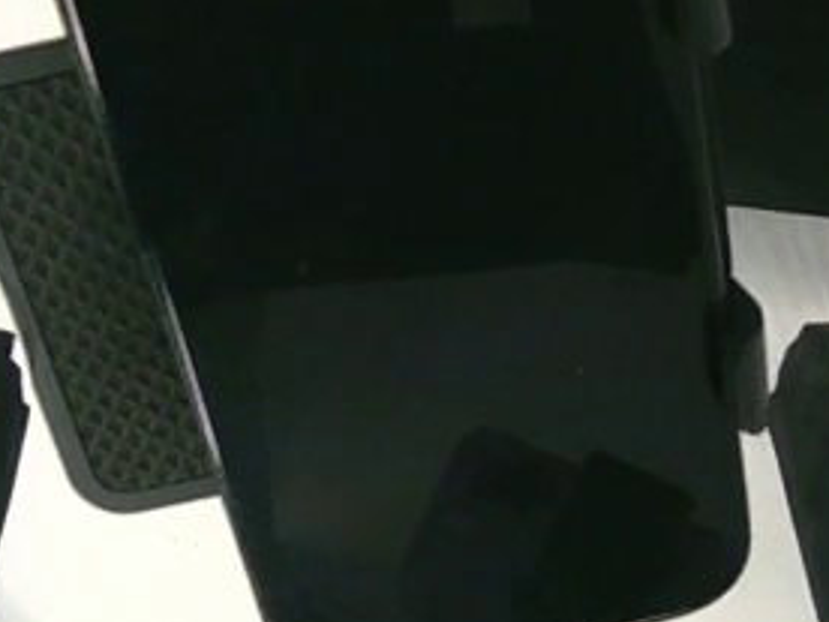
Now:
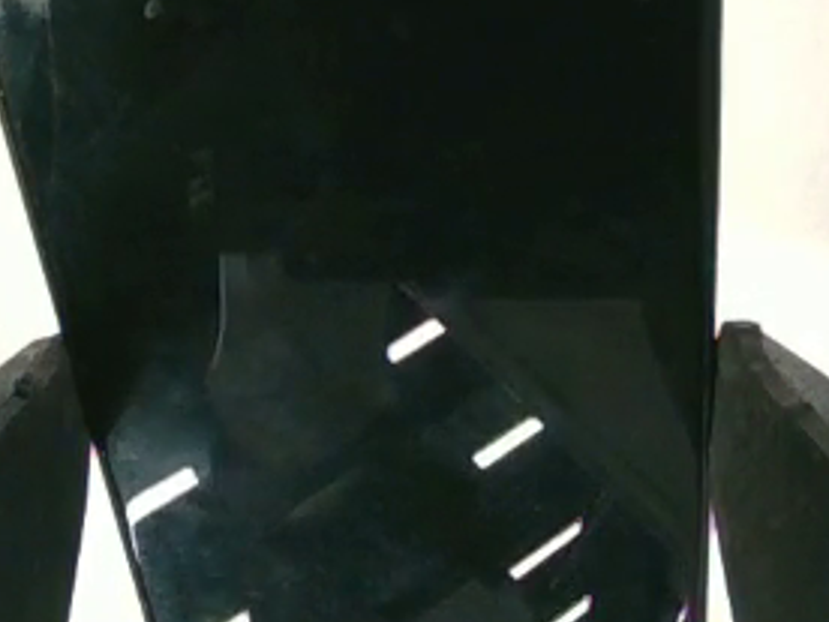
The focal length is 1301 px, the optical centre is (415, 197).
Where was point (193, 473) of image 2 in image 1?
moved
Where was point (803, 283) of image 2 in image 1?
hidden
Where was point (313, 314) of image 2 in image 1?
moved
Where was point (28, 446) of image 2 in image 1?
on the gripper
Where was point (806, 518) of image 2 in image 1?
on the gripper
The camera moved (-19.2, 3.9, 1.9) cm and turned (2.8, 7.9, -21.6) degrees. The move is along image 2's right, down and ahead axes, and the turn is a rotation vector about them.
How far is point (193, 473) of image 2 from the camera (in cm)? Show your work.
In image 1: it moved, so can't triangulate
Depth by eye: about 13.9 cm
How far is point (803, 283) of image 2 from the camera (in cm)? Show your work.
In image 1: hidden, so can't triangulate
Depth by eye: about 32.3 cm
